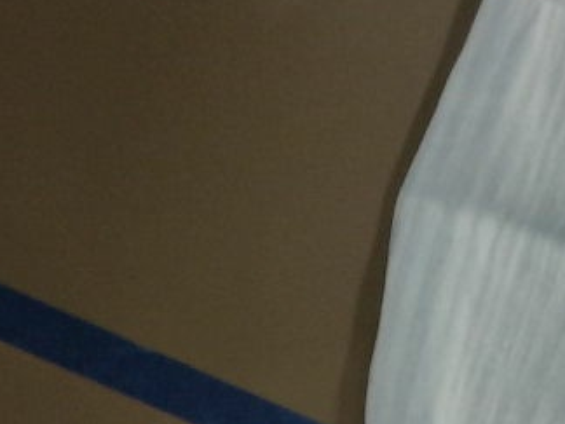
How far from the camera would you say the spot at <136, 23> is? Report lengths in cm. Approx. 16.0 cm.
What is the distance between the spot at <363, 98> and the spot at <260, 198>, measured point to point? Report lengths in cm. Approx. 2.8 cm.
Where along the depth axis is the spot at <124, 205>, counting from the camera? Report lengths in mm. Approx. 158 mm.
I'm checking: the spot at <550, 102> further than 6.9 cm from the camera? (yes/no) Yes.
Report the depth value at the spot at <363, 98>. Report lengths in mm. Approx. 157 mm.
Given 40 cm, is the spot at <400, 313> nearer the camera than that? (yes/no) Yes.
